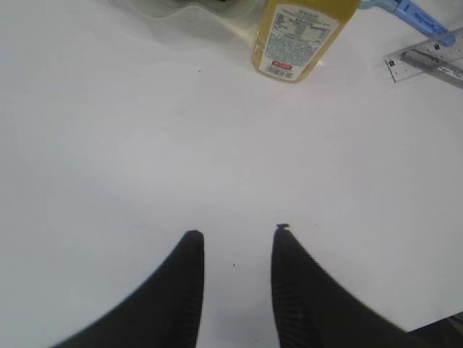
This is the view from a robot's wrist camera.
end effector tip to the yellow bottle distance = 7.2 inches
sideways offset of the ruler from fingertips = right 6.5 inches
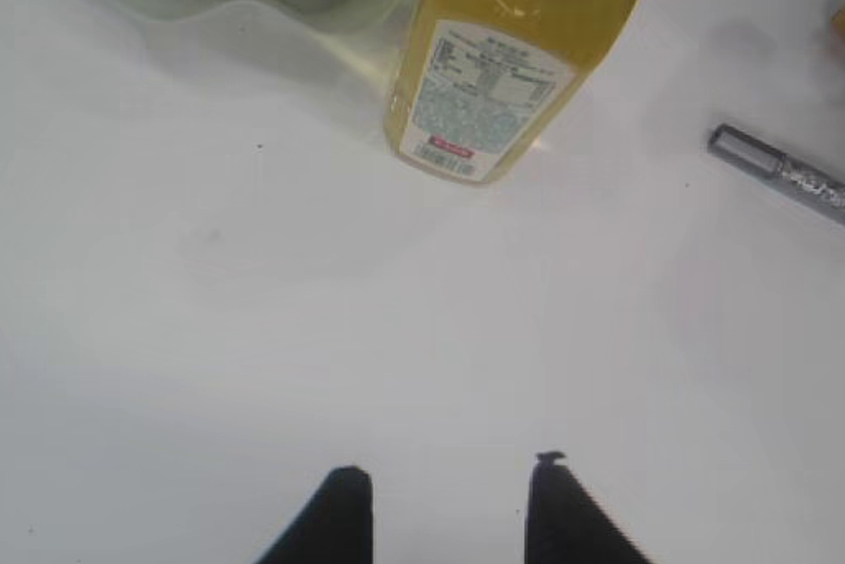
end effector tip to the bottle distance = 6.0 inches
